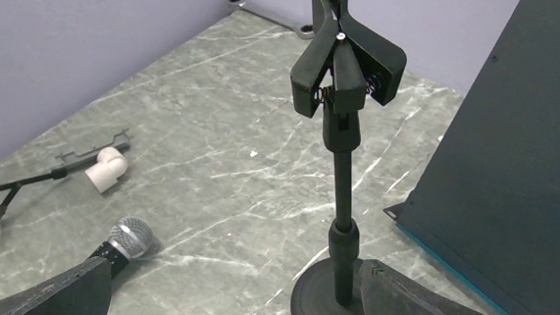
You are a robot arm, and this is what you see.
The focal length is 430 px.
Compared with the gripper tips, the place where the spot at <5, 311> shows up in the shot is lower.
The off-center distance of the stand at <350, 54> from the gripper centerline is 2.0 inches to the right.
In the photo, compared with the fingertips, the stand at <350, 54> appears higher.
